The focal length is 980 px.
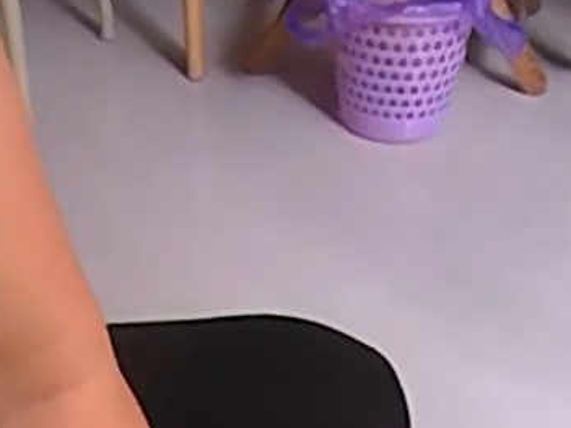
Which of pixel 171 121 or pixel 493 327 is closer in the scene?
pixel 493 327

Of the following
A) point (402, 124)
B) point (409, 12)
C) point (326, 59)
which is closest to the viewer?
point (409, 12)

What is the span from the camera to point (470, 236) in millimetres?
1367

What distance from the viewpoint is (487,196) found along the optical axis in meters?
1.401

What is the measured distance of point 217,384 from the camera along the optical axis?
49.6 cm

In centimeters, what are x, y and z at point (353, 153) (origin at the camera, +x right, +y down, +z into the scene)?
(10.4, -9.1, 147.8)

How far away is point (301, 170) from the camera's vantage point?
1512mm

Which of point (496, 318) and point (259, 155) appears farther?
point (259, 155)

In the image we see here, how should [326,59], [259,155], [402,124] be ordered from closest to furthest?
1. [402,124]
2. [259,155]
3. [326,59]

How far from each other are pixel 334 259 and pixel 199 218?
0.780 ft

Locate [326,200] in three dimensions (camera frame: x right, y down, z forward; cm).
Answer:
(6.2, -1.9, 147.7)

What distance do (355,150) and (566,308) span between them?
404 millimetres

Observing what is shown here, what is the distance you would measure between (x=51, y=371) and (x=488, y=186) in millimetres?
1126

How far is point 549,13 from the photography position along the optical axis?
1738 millimetres

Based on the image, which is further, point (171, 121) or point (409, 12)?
point (171, 121)

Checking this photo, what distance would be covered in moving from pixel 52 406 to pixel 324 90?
4.817 ft

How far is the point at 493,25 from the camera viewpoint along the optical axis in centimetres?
130.2

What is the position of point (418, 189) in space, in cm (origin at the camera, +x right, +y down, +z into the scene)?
(19.6, -3.6, 143.1)

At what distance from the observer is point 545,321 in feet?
4.153

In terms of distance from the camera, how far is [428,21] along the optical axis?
4.168ft

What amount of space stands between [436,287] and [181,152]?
48.3 cm

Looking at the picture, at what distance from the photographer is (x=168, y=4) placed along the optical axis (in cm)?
158.5

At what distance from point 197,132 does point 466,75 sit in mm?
438
